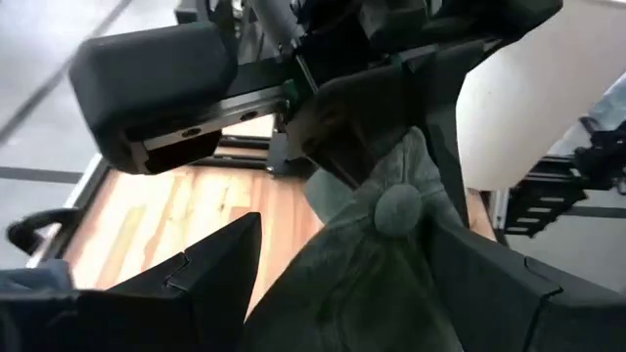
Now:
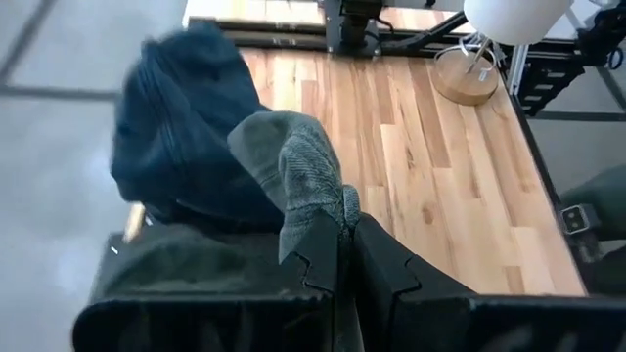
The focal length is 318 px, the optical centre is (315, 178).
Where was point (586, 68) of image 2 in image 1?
[588, 192]
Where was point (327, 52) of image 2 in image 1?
[267, 171]
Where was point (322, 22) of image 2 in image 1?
[271, 134]
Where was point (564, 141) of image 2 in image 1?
[579, 241]
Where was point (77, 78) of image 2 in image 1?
[57, 159]
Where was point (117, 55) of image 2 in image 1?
hidden
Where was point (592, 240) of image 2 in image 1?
out of view
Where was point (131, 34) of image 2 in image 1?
hidden
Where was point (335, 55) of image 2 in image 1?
[276, 175]
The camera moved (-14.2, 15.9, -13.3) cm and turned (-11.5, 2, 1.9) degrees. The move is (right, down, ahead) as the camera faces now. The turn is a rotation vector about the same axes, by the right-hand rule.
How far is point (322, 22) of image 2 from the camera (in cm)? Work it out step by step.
In image 1: (271, 134)
Lens distortion: small
Without the rotation = (271, 134) rotated by (11.5, -2, -1.9) degrees = (254, 67)
Parallax in x = 254 − 322 = -68 px
Pixels from centre = 254 − 315 = -61 px
Depth = (focal length × move right − pixels from centre × move ahead) / parallax = (318 × (-14.2) − (-61) × (-13.3)) / (-68) = (-4515.6 − 811.3) / (-68) = -5326.9 / (-68) = 78.3 cm
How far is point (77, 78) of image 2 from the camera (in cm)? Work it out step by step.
In image 1: (57, 159)
Lens distortion: small
Without the rotation = (57, 159) rotated by (11.5, -2, -1.9) degrees = (28, 101)
Parallax in x = 28 − 77 = -49 px
Pixels from centre = 28 − 315 = -287 px
Depth = (focal length × move right − pixels from centre × move ahead) / parallax = (318 × (-14.2) − (-287) × (-13.3)) / (-49) = (-4515.6 − 3817.1) / (-49) = -8332.7 / (-49) = 170.1 cm
